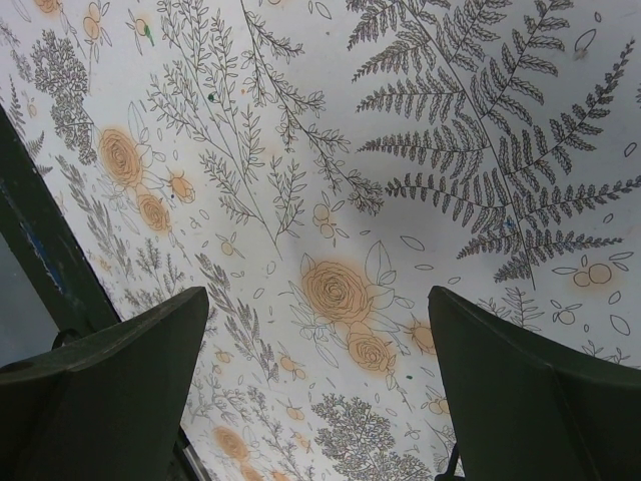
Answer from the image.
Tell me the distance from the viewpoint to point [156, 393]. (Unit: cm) 10.3 centimeters
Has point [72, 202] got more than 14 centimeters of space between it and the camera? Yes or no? yes
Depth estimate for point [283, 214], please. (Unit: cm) 21.9 centimeters
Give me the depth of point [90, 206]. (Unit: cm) 30.5 centimeters
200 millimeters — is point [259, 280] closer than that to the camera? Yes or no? no
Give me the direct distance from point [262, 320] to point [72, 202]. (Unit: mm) 189 millimeters
